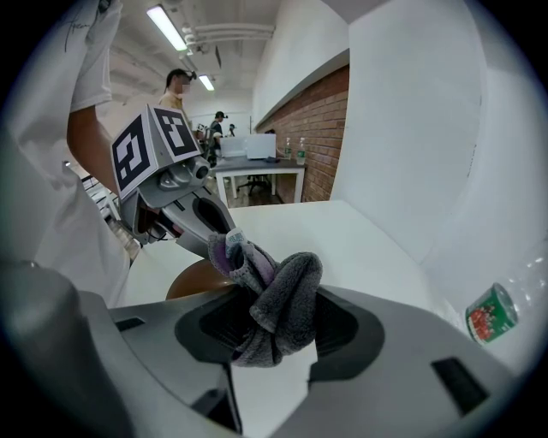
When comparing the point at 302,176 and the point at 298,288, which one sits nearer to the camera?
the point at 298,288

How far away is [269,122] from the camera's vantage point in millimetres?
2132

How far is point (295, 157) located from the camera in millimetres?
1231

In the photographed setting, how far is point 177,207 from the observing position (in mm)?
113

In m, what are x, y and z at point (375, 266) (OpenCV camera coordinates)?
(0.182, 0.086, 0.201)

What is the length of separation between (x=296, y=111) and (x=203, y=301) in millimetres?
1504

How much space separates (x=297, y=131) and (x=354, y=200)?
42.01 inches

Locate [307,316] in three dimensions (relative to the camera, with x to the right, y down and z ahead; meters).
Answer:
(0.021, 0.070, 0.080)

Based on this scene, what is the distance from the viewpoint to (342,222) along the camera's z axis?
1.047 ft

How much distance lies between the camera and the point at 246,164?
3.399 feet

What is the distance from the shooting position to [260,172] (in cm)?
99.2

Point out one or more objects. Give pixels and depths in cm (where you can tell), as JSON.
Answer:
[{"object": "bowl", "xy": [194, 278]}, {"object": "bunched grey cloth", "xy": [280, 298], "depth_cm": 8.0}, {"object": "bottle", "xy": [491, 314]}]

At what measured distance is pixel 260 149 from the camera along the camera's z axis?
1.150m

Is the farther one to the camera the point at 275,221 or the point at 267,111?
the point at 267,111

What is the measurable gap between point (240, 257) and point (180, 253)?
0.208 meters

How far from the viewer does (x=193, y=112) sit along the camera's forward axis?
3.063m

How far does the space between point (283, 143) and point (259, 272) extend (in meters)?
1.763

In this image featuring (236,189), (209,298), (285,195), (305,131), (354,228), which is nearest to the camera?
(209,298)
